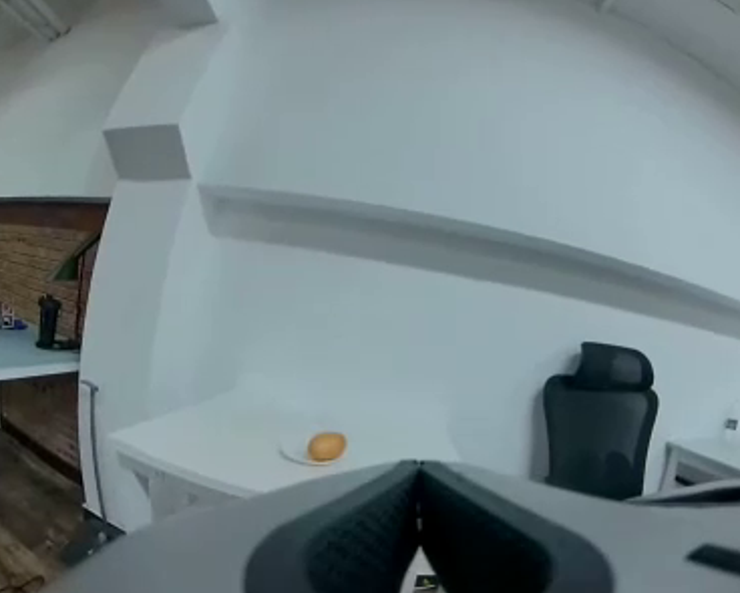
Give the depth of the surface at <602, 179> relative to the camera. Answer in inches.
It's 36.2 inches away.

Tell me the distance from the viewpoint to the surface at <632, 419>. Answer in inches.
Somewhere near 33.1 inches.

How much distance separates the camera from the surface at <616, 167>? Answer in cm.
Somewhere near 91.8 centimeters.

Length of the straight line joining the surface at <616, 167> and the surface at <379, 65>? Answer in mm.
approx 1020 millimeters

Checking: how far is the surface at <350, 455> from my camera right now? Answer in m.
The surface at <350, 455> sits about 0.688 meters away.

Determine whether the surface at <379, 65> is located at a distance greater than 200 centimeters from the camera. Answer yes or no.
No.

